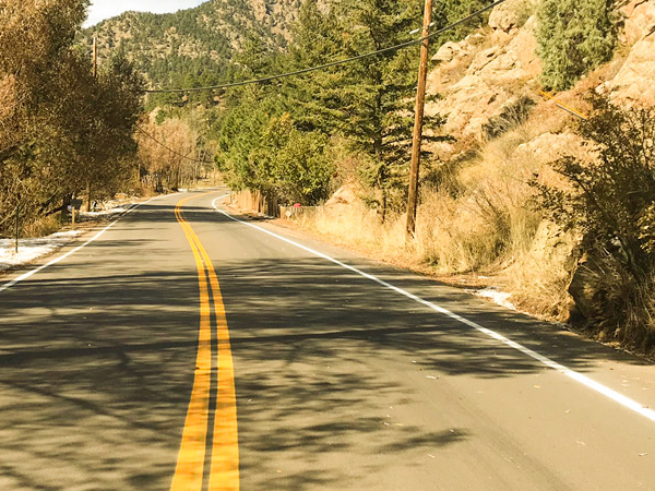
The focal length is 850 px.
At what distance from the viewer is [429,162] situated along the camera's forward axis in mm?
34652

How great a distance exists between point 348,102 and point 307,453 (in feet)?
107

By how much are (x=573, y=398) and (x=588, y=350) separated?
8.11ft

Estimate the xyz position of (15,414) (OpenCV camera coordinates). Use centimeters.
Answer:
(-225, 122, 603)

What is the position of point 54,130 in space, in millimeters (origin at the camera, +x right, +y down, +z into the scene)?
(-10191, -4272, 30477)

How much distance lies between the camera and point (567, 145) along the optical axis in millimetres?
22295

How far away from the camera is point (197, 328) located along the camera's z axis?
32.7 feet

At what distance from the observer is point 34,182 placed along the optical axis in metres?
28.6

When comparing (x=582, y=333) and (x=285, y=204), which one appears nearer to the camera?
(x=582, y=333)

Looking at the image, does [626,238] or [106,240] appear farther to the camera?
[106,240]

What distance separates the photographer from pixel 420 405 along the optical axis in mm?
6801

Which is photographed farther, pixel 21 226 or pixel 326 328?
pixel 21 226

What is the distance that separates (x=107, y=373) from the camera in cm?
741

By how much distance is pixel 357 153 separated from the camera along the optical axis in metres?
35.3

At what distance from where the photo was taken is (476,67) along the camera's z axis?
50.8 metres

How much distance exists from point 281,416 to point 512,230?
12.6m

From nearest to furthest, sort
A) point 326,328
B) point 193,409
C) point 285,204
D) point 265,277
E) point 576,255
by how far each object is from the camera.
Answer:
point 193,409 < point 326,328 < point 576,255 < point 265,277 < point 285,204

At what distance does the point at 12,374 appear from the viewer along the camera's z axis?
23.8ft

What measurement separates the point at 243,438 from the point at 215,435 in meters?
0.19

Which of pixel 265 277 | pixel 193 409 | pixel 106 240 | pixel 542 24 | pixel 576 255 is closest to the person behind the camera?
pixel 193 409

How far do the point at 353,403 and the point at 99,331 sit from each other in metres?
3.99

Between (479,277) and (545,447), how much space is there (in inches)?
455

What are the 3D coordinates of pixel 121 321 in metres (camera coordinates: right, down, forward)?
(-2.54, 0.94, 10.37)
